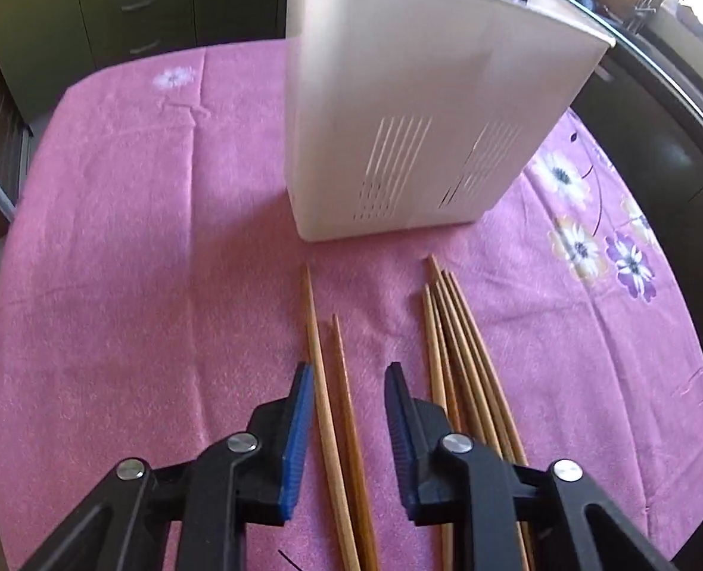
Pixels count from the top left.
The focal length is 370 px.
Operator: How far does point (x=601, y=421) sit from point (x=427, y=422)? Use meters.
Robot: 0.190 m
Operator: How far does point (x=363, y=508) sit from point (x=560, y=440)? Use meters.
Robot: 0.127 m
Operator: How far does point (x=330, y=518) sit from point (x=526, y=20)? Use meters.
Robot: 0.228 m
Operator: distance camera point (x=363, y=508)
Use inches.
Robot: 6.0 in
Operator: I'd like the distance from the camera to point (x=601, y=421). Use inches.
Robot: 7.6 in
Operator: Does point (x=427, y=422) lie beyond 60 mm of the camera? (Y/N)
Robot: Y
